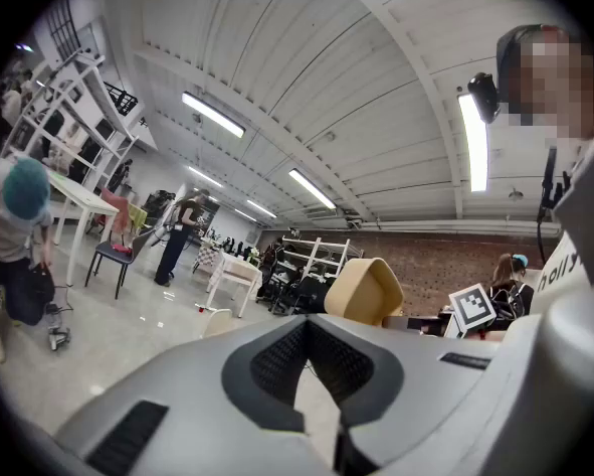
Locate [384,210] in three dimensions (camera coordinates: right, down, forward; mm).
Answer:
(1860, -585, 2936)

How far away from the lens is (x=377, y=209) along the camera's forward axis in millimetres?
3019

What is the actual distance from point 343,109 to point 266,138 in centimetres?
138.7

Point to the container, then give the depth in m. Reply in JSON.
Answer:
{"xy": [365, 290], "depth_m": 0.237}

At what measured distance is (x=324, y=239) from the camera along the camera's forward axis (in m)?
4.50

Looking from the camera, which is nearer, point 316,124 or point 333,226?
point 316,124

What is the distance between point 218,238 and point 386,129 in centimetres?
505.0

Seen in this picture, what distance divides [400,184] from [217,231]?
16.566 feet

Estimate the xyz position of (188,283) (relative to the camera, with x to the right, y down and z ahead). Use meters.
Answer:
(-1.881, 0.777, 2.252)

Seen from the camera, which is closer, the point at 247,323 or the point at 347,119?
the point at 347,119

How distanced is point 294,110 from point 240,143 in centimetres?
147.9

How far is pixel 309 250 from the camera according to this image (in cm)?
470.7

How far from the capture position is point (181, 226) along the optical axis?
1.79 meters

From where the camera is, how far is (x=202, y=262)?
2.96 m

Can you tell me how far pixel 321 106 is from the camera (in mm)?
1466

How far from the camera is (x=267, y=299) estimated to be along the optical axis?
3240 mm

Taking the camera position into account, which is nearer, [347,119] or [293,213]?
[347,119]

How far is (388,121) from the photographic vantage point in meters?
1.31
